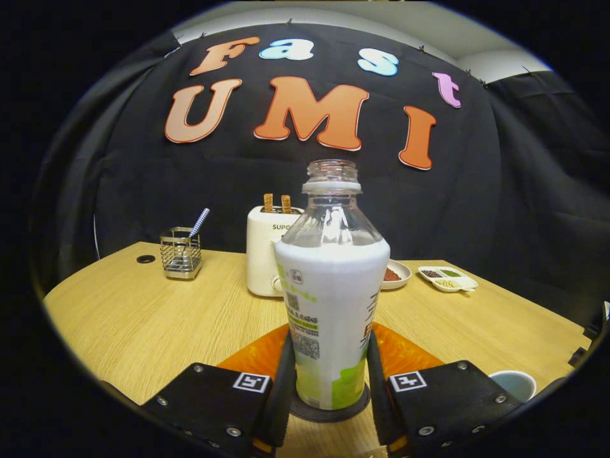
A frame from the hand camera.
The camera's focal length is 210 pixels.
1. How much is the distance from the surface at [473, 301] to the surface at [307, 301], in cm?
Around 44.8 centimetres, point to point.
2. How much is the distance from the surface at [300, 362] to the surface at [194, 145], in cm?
Around 67.2 centimetres, point to point.
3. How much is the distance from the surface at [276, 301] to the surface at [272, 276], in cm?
Around 6.0 centimetres, point to point.
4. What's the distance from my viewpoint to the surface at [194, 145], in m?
Approximately 0.532 metres.
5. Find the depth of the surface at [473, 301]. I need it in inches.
Somewhere near 12.3 inches.
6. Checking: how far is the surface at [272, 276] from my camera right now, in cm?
Roughly 31.6 centimetres from the viewpoint.
